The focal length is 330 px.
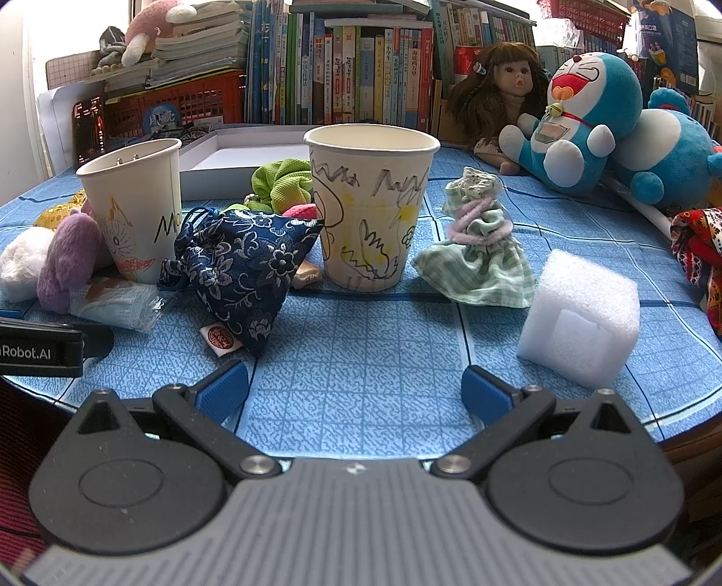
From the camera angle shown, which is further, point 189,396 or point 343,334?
point 343,334

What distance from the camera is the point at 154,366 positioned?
151 millimetres

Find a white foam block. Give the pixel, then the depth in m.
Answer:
(582,315), 0.133 m

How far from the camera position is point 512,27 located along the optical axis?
0.484 metres

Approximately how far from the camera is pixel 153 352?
0.159m

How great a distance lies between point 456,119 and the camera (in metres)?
0.526

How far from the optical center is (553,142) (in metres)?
0.361

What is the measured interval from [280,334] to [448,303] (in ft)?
0.331

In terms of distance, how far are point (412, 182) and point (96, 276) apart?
0.229 metres

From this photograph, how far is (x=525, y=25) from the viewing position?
1.553 ft

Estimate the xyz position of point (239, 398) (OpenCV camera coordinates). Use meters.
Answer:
(-0.048, 0.046, 0.126)

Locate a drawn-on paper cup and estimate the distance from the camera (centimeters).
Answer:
[375,202], 16.7 centimeters

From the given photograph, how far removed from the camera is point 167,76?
19.38 inches

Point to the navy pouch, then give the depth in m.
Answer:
(253, 265), 0.161 m

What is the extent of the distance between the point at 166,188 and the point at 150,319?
0.265ft

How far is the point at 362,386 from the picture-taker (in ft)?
0.492

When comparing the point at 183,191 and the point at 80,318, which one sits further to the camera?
the point at 183,191

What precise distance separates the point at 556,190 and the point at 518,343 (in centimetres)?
33.6

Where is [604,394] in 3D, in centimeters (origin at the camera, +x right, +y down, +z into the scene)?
(7.1, 3.1, 7.3)

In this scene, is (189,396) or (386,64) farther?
(386,64)

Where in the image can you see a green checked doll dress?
(479, 252)
